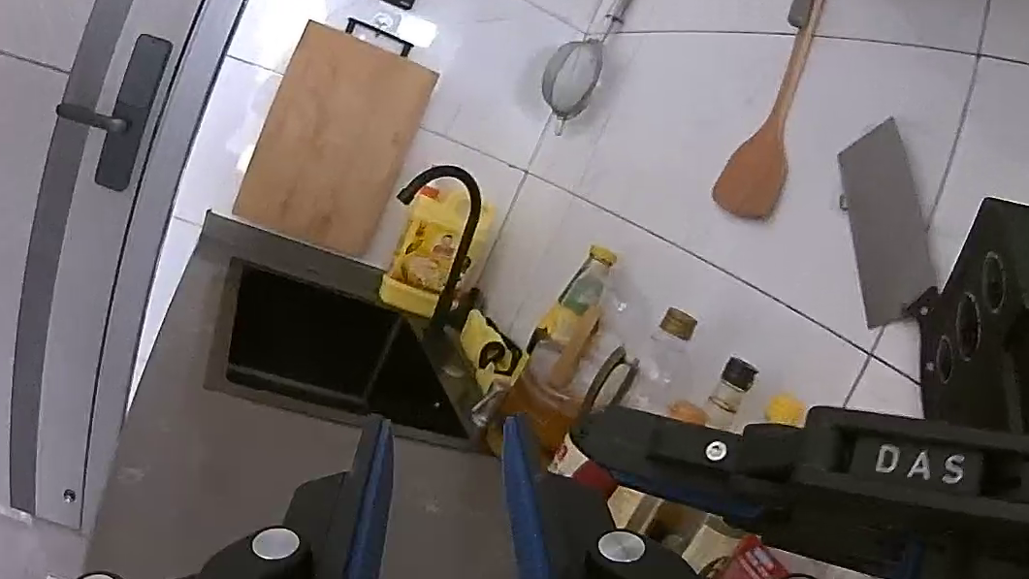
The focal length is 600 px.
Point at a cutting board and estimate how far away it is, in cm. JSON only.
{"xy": [349, 105], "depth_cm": 99.8}
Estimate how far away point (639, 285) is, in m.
0.752
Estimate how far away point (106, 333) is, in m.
1.051
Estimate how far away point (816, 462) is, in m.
0.111
